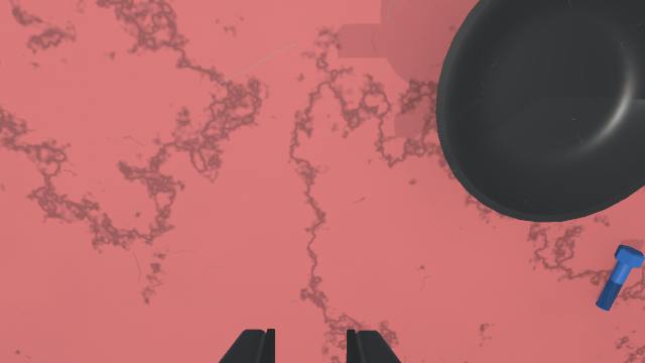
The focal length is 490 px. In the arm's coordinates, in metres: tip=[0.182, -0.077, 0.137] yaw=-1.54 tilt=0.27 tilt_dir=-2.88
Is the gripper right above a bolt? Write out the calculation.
Bolt: pixel (619, 274)
Going straight down, the gripper lands at: (298, 191)
Offset right in the picture: about 0.135 m
Offset up in the picture: about -0.037 m
Picture right, in the arm's axes = (cos(yaw), sin(yaw)) = (cos(-1.54), sin(-1.54)) = (0.031, -1.000)
Picture up, in the arm's axes = (-sin(yaw), cos(yaw)) = (1.000, 0.031)
Move = offset right * picture right + offset up * picture up = 0.135 * (0.031, -1.000) + (-0.037) * (1.000, 0.031) = (-0.033, -0.136) m
Goal = tip + move = (0.182, -0.077) + (-0.033, -0.136) = (0.149, -0.213) m
Distance to move = sqrt((-0.033)^2 + (-0.136)^2) = 0.140 m
Lined up (within 0.02 m)? 0.140 >= 0.02, so no
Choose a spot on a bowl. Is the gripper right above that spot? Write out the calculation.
Bowl: pixel (546, 106)
Going straight down, the gripper lands at: (298, 191)
Offset right in the picture: about 0.091 m
Offset up in the picture: about 0.034 m
Picture right, in the arm's axes = (cos(yaw), sin(yaw)) = (cos(-1.54), sin(-1.54)) = (0.031, -1.000)
Picture up, in the arm's axes = (-sin(yaw), cos(yaw)) = (1.000, 0.031)
Move = offset right * picture right + offset up * picture up = 0.091 * (0.031, -1.000) + 0.034 * (1.000, 0.031) = (0.037, -0.090) m
Goal = tip + move = (0.182, -0.077) + (0.037, -0.090) = (0.219, -0.167) m
Distance to move = sqrt(0.037^2 + (-0.090)^2) = 0.097 m
Lined up (within 0.02 m)? 0.097 >= 0.02, so no
